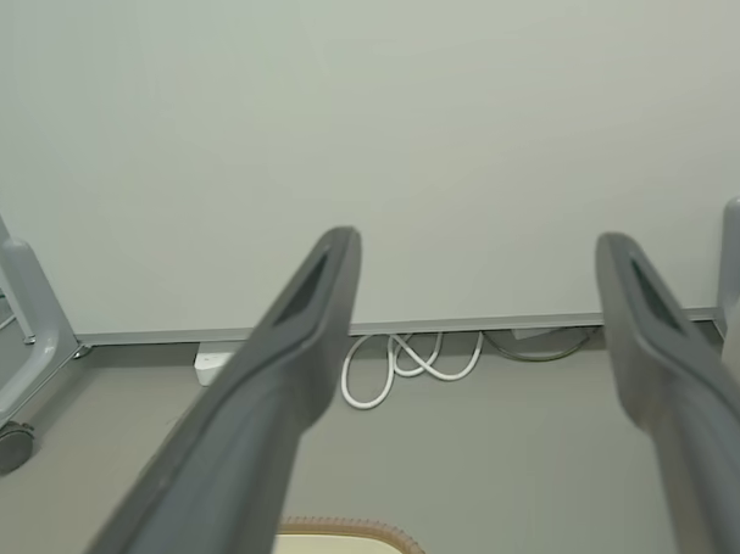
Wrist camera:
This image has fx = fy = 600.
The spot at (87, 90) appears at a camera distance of 74.6cm.
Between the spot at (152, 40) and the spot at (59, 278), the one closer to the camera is the spot at (152, 40).
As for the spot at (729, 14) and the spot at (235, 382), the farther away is the spot at (729, 14).
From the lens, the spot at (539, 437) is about 71.9cm away.
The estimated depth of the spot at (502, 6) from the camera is 58.2cm.
